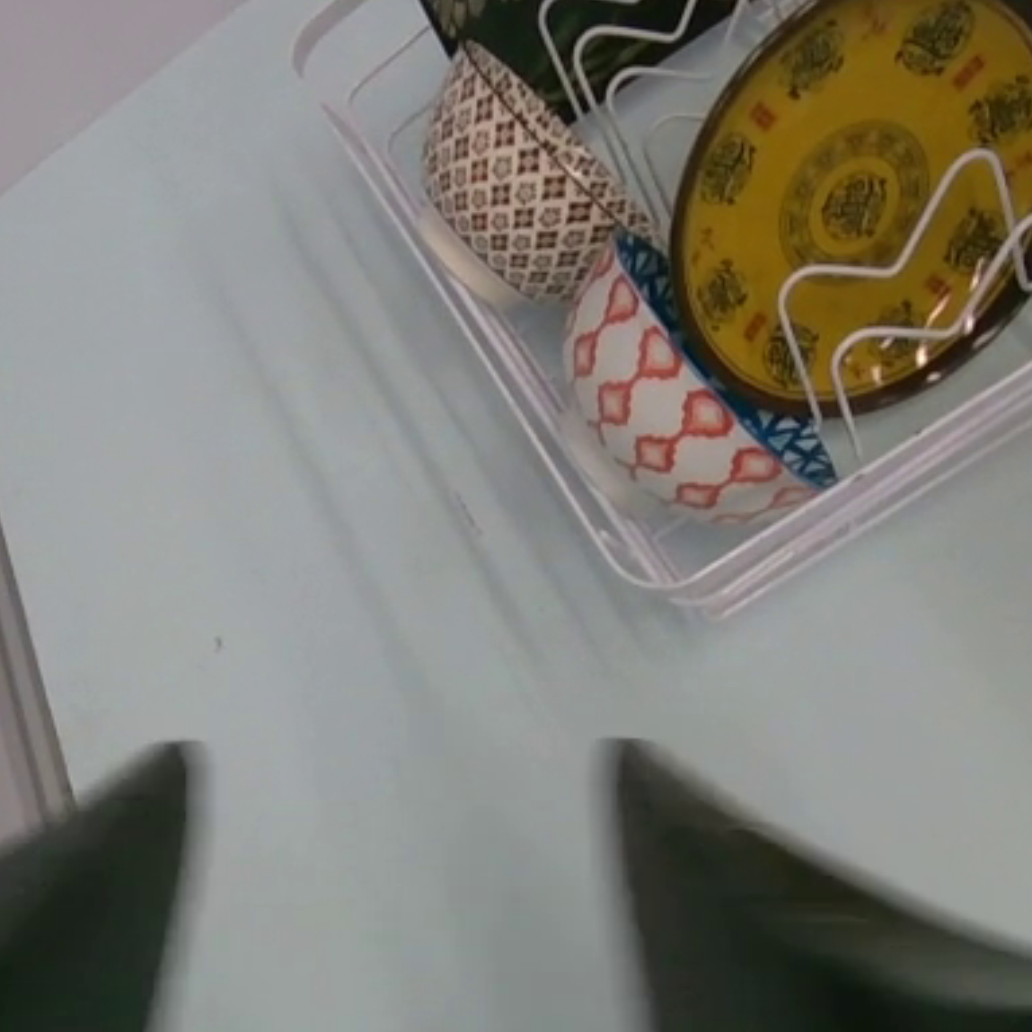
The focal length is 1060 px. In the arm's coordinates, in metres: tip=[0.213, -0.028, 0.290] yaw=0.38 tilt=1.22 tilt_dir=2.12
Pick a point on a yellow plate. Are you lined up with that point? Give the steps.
Yellow plate: at (823, 154)
Going straight down, the gripper lands at: (719, 883)
Gap right in the picture: about 0.071 m
Gap up in the picture: about 0.235 m
Picture right, in the arm's axes = (cos(yaw), sin(yaw)) = (cos(0.38), sin(0.38)) = (0.929, 0.371)
Picture up, in the arm's axes = (-sin(yaw), cos(yaw)) = (-0.371, 0.929)
Move = gap right * picture right + gap up * picture up = 0.071 * (0.929, 0.371) + 0.235 * (-0.371, 0.929) = (-0.021, 0.245) m
New position = tip + move = (0.213, -0.028) + (-0.021, 0.245) = (0.192, 0.217) m
Distance to move = sqrt((-0.021)^2 + 0.245^2) = 0.246 m
Lined up (within 0.02 m)? 0.246 >= 0.02, so no
